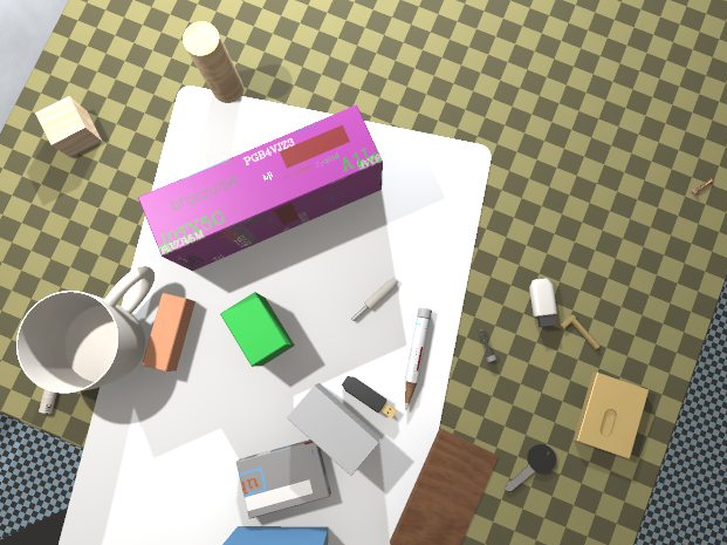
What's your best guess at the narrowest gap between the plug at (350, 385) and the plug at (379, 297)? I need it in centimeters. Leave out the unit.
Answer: 4.8
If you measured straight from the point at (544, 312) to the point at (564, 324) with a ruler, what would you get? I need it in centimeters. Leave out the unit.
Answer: 2.4
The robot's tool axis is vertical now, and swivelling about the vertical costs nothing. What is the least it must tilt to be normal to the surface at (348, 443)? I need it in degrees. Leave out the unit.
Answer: 0
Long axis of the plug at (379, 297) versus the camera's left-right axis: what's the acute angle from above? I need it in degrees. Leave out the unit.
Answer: 43
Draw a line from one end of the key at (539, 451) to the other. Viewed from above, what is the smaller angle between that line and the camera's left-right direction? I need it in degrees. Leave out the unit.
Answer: 47
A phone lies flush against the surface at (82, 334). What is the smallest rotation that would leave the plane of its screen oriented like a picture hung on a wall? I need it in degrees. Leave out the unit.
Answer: 90
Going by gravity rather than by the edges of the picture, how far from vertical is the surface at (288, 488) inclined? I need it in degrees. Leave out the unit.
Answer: 90
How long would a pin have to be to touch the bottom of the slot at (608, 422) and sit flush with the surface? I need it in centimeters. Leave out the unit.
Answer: 0.3
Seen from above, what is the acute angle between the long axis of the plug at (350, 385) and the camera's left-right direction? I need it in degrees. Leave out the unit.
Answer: 34
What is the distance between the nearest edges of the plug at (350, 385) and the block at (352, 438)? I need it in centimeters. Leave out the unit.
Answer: 1.1
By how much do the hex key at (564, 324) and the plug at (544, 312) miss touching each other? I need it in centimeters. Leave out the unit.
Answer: 0.7
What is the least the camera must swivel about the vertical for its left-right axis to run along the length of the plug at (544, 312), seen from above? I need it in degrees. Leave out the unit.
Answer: 84
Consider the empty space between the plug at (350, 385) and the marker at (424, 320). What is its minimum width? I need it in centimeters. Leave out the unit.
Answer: 0.7
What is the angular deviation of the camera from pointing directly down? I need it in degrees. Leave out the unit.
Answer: 8
